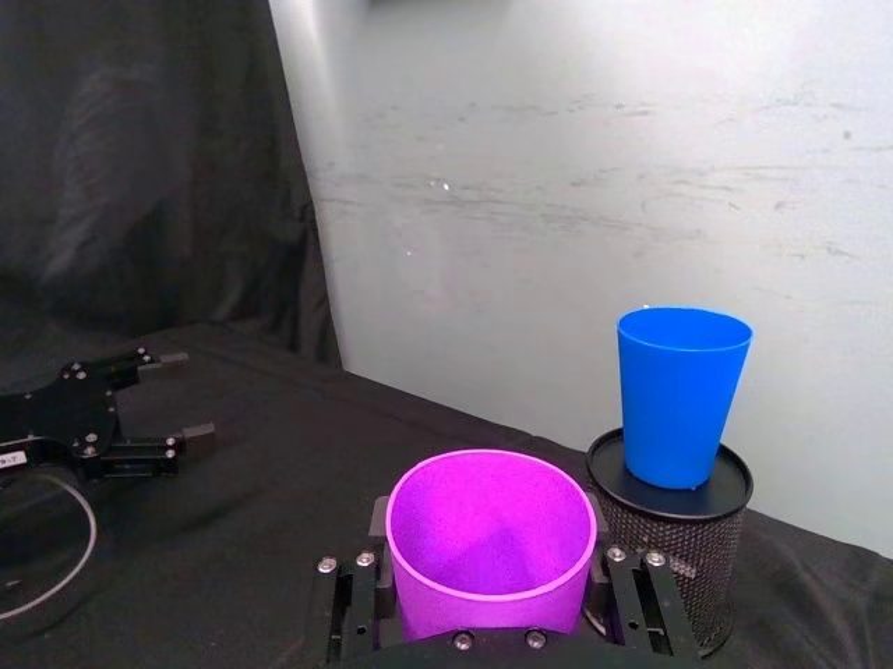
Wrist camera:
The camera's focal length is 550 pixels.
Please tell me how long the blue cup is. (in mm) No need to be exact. Approx. 97 millimeters
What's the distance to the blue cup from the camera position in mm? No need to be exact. Approx. 249 millimeters
